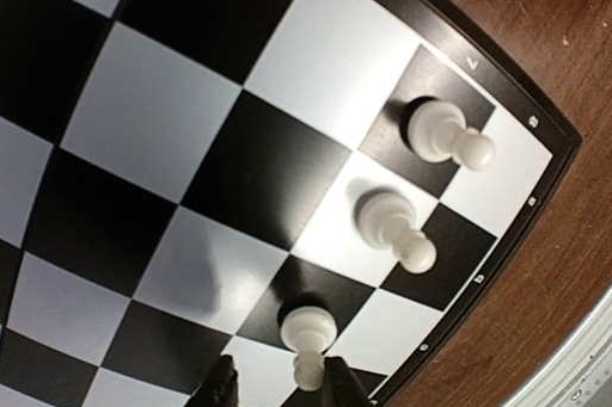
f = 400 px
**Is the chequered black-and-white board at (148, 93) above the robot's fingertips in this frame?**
Yes.

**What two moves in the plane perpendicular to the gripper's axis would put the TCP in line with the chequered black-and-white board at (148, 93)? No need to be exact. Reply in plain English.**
To line the gripper up with the chequered black-and-white board at (148, 93) in its own frame, it should move 1in to the left and 3in up.

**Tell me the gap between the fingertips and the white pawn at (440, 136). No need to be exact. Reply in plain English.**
Right now, the white pawn at (440, 136) is 3in from the gripper tips.

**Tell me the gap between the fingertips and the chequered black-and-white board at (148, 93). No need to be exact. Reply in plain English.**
Right now, the chequered black-and-white board is 3in from the gripper tips.

